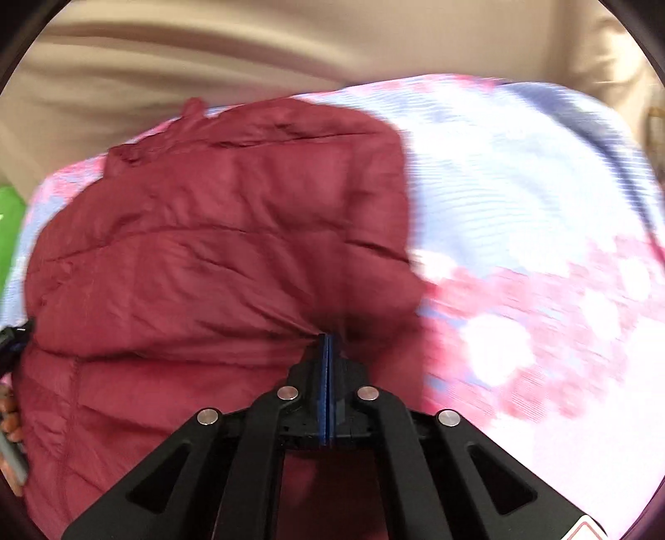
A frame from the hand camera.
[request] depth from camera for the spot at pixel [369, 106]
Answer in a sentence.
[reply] Its depth is about 24.0 cm.
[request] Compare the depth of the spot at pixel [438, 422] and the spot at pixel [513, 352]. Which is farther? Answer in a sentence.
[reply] The spot at pixel [513, 352] is the more distant one.
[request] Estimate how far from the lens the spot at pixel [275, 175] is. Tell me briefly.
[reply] Somewhere near 14.2 cm.
